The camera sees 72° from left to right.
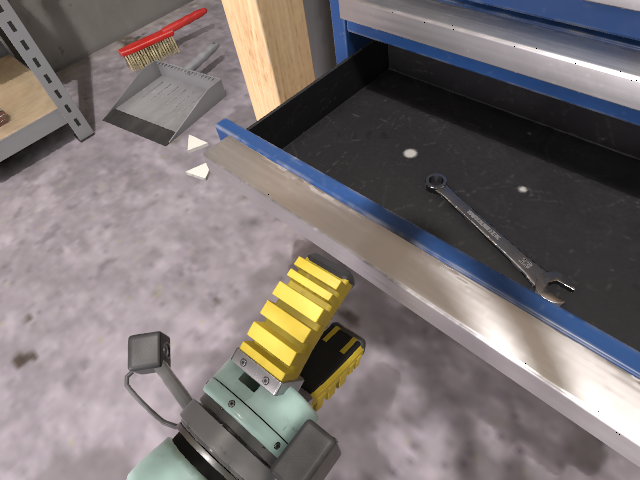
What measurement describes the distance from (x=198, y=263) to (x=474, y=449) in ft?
1.721

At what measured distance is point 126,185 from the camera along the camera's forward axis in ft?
3.131

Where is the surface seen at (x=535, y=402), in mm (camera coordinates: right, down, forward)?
(280, 211, 573)

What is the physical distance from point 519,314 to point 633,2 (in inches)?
8.34

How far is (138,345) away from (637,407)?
29.7cm

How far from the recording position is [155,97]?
3.785ft

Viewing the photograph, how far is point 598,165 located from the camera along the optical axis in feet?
1.435

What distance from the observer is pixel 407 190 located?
45.1cm

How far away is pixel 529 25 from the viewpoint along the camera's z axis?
1.206ft

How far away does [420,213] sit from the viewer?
430 mm

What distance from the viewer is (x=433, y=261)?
31.4 cm

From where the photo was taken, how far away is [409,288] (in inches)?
11.92

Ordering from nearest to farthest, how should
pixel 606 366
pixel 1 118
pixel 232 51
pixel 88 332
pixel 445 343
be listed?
1. pixel 606 366
2. pixel 445 343
3. pixel 88 332
4. pixel 1 118
5. pixel 232 51

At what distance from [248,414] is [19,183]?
1025 mm

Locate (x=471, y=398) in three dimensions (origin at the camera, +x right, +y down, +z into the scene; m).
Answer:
(0.201, 0.211, 0.587)

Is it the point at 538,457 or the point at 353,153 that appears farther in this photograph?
the point at 538,457

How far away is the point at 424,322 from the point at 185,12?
4.374 ft

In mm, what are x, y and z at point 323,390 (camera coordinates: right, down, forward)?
(2, 106, 312)

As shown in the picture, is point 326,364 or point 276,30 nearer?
point 326,364

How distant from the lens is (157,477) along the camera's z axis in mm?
234

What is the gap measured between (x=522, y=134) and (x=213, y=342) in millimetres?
519

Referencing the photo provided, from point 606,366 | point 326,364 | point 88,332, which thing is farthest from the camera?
point 88,332

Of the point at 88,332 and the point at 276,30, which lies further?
the point at 88,332
